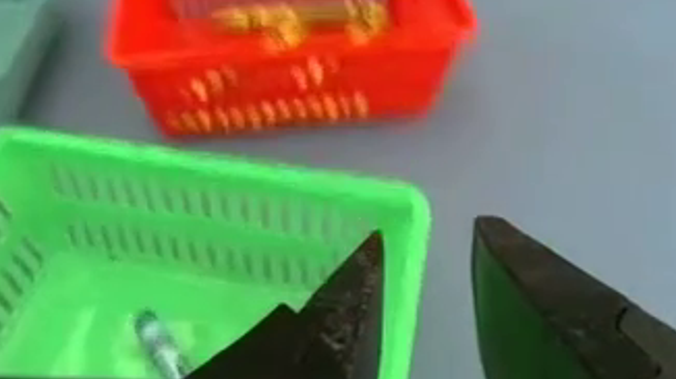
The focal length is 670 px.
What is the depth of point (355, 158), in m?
0.30
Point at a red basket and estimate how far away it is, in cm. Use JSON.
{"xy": [222, 85], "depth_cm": 28.0}
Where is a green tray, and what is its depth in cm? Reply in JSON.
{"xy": [79, 230], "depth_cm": 25.1}
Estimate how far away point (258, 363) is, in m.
0.06
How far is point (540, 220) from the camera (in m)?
0.28
